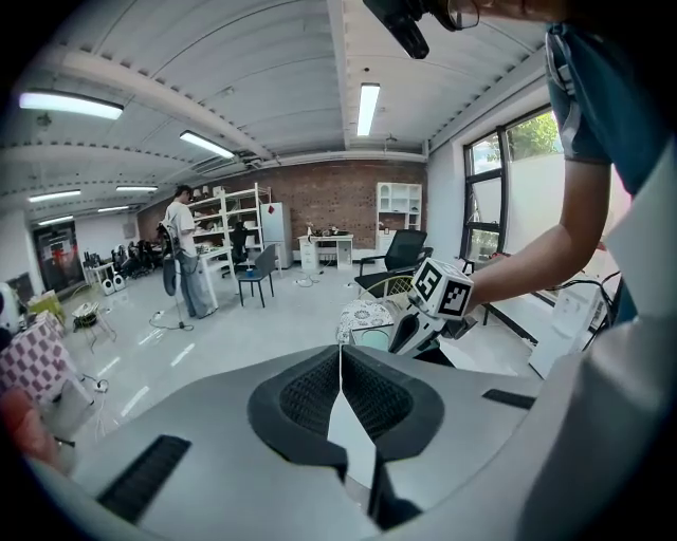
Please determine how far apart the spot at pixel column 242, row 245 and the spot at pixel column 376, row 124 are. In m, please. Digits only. 4.86
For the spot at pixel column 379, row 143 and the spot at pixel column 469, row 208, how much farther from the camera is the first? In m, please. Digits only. 0.75
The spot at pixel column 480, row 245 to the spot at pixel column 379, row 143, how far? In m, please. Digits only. 4.15
